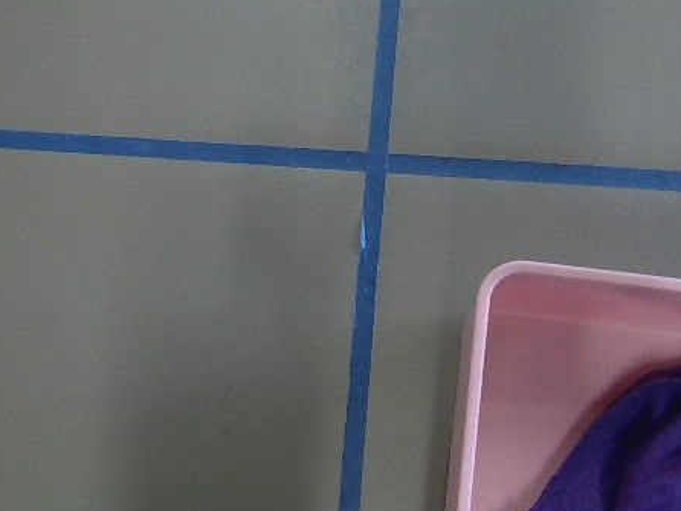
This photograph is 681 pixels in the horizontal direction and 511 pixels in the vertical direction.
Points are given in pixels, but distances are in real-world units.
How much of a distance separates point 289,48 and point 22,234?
6.63 inches

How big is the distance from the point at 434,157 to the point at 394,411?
127 millimetres

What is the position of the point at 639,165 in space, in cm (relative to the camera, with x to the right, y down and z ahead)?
(14.6, -4.4, 35.2)

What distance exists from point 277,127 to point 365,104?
0.047 meters

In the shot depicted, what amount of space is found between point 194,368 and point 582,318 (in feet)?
0.617

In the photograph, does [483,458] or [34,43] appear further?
[34,43]

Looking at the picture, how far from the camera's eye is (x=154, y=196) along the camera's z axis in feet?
1.177

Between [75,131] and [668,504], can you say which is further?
[75,131]

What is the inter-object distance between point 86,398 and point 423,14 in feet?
0.851

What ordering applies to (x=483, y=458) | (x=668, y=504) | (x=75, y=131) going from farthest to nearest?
(x=75, y=131), (x=483, y=458), (x=668, y=504)

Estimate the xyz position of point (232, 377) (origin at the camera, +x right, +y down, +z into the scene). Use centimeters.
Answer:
(-5.3, 6.0, 34.6)

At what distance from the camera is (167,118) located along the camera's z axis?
0.363 metres

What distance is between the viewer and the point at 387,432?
341mm

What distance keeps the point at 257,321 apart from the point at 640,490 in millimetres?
187

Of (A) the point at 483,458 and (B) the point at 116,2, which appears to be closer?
(A) the point at 483,458

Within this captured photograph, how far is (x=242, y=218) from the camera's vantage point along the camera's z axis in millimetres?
356

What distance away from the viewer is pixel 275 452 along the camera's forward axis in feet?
1.119

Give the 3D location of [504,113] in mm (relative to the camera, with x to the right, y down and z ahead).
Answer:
(82, -71, 358)

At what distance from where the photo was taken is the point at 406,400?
0.342m

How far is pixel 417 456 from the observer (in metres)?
0.339

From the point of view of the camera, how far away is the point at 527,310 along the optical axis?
1.105 ft

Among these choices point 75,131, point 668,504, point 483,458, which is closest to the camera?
point 668,504

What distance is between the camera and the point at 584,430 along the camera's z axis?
33.5cm
